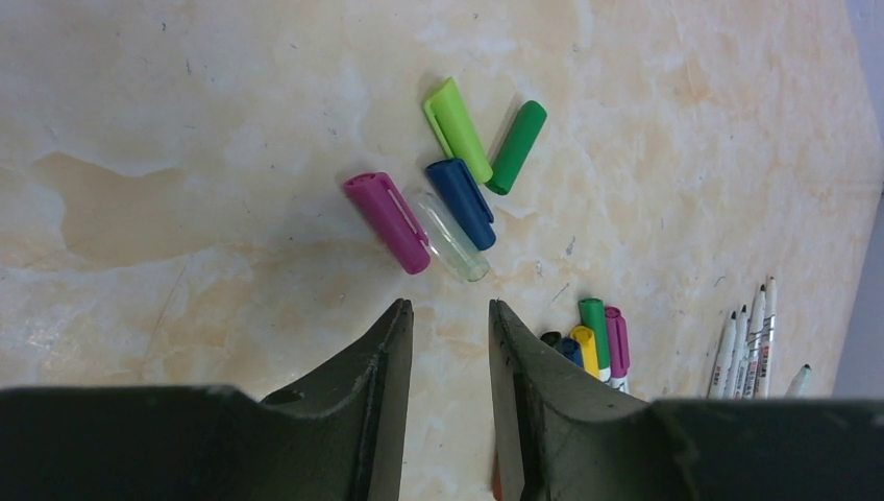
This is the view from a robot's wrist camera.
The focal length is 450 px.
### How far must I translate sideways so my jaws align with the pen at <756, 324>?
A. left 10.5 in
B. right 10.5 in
B

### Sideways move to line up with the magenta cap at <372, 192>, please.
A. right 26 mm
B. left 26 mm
B

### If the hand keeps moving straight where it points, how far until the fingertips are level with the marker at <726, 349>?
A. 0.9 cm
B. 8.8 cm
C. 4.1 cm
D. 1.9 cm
B

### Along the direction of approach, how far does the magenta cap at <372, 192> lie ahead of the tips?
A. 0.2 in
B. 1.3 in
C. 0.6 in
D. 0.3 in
B

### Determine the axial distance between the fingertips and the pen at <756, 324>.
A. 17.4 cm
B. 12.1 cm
B

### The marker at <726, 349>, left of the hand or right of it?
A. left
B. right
B

